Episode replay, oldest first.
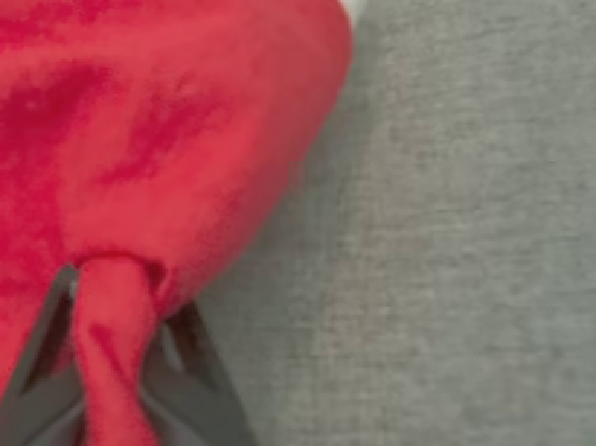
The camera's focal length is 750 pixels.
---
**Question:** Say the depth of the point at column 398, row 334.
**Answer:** approximately 11.1 cm

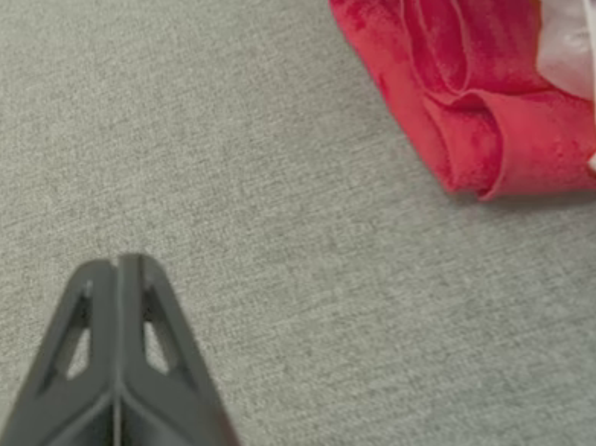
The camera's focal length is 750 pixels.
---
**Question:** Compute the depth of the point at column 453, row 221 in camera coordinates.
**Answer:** approximately 19.4 cm

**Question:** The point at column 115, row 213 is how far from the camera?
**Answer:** approximately 21.5 cm

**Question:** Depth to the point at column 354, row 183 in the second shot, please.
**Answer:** approximately 20.7 cm

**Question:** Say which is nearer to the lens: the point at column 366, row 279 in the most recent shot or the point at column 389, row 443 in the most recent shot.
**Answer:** the point at column 389, row 443 in the most recent shot

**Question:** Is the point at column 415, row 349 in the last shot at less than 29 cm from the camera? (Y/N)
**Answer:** Y

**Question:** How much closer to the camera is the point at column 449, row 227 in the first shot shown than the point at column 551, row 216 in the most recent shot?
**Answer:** 7.2 cm

